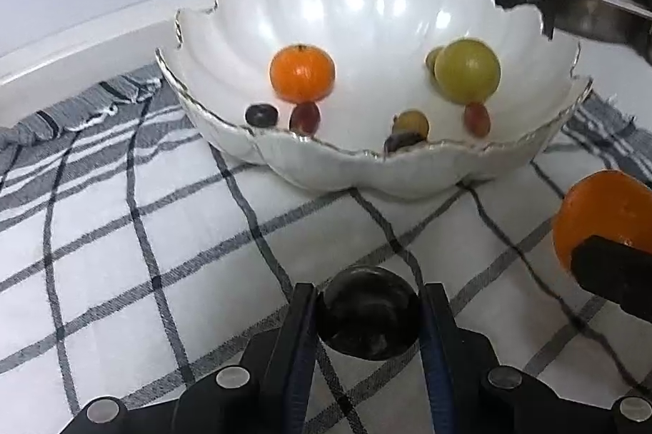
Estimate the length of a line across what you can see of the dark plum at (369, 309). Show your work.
Real size ≈ 2.6 cm
Edges: (365, 360), (373, 266)
Apparent size = √((373 - 365)² + (360 - 266)²) = 94 px
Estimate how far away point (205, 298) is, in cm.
19.9
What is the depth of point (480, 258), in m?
0.225
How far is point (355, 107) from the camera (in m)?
0.312
